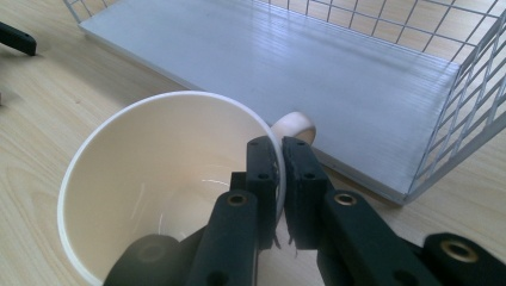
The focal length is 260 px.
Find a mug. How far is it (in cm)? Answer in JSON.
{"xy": [155, 162], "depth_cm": 16.3}
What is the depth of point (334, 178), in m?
0.198
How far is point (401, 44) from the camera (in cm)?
28.0
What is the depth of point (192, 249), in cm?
6.4
